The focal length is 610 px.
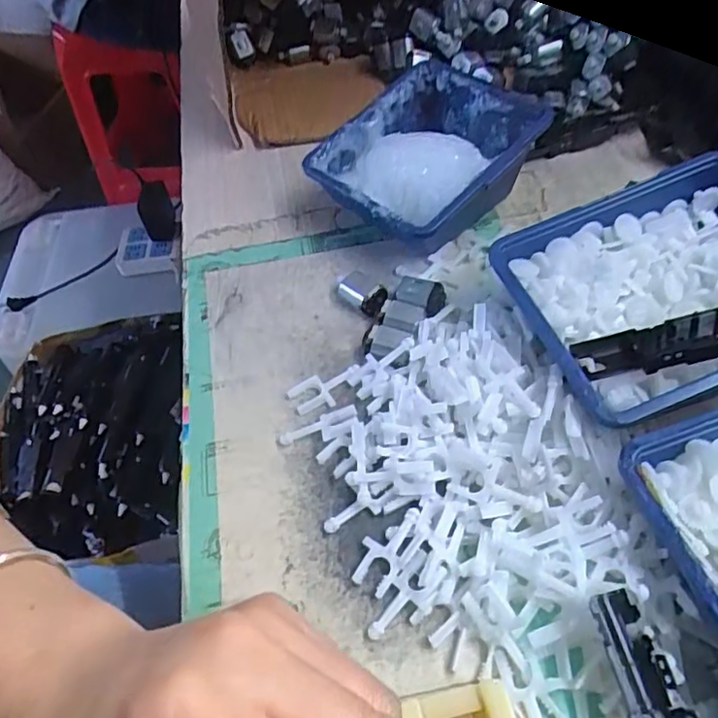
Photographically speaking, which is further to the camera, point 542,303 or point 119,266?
point 119,266

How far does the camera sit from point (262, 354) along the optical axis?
34.7cm

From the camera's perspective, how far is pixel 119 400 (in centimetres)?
65.8

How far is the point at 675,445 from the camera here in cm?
24.6

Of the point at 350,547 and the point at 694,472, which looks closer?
the point at 694,472

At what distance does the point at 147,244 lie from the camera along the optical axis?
946 mm

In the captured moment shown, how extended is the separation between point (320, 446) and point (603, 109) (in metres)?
0.345

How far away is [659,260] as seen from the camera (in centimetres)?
31.7

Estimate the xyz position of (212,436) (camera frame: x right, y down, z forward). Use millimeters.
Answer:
(-77, 41, 318)

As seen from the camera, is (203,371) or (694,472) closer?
(694,472)

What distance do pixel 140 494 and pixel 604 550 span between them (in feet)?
1.614

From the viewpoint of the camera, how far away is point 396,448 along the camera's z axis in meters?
0.290

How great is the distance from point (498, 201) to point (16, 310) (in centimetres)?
81.8

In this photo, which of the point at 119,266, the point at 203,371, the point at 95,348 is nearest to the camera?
the point at 203,371

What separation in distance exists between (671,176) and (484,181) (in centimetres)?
10.1

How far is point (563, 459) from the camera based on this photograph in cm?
27.3

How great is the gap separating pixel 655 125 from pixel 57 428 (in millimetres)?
631

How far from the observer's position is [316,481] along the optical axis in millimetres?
299

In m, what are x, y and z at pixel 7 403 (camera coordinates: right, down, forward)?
(-0.396, 0.050, 0.682)

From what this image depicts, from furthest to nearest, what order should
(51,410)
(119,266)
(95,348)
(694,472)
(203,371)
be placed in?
(119,266) → (95,348) → (51,410) → (203,371) → (694,472)

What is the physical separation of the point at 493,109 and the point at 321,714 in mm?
373

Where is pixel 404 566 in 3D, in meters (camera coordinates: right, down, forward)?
(0.020, 0.090, 0.264)

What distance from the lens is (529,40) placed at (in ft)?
1.618
